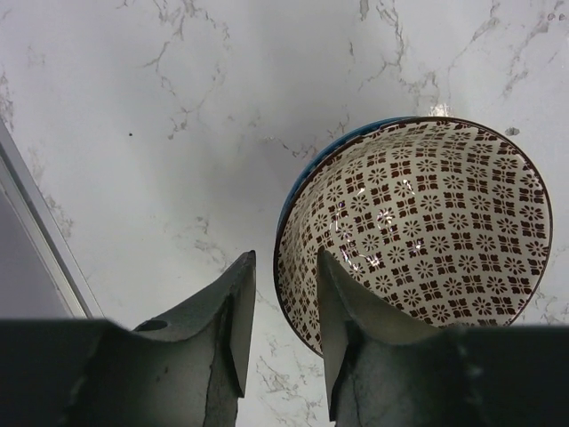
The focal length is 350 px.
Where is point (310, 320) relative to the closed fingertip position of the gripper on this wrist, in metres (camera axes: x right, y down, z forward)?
(0.011, 0.028, 0.005)

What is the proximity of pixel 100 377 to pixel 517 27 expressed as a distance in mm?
237

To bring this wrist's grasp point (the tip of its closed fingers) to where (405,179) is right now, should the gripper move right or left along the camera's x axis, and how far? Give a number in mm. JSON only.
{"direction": "right", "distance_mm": 61}

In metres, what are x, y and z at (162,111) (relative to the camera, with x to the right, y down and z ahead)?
(-0.073, -0.059, 0.199)

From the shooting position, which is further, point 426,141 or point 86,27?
point 86,27

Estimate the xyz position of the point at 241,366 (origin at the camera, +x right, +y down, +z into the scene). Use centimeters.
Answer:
(-1.4, 4.5, 10.2)

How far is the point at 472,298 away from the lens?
0.169m

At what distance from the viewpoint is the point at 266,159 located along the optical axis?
205 mm

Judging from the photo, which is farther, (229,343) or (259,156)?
(259,156)

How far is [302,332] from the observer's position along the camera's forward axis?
148 mm

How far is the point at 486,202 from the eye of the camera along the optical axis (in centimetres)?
16.1

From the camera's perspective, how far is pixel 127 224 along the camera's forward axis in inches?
8.54

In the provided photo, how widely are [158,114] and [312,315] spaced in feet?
0.462

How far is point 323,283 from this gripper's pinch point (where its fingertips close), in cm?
3.4

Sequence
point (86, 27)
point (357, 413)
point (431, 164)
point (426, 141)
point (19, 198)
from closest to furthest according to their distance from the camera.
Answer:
point (357, 413) → point (426, 141) → point (431, 164) → point (86, 27) → point (19, 198)

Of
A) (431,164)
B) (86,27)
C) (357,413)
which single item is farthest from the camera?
(86,27)

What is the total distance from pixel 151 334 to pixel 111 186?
17.3 cm

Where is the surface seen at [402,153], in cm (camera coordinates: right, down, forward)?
(5.3, -2.9, 16.5)

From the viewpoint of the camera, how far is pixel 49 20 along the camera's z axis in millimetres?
188

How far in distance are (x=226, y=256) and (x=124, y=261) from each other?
0.217ft

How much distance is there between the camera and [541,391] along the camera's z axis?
3.1 centimetres

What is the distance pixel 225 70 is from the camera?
193 mm

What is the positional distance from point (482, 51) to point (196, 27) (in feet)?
0.513

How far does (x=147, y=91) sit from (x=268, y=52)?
7.2cm

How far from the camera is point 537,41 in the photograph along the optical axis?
0.186 metres

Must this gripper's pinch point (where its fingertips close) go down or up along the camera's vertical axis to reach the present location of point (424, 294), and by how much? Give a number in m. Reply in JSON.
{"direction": "down", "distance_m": 0.023}

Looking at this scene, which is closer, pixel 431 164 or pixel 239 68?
pixel 431 164
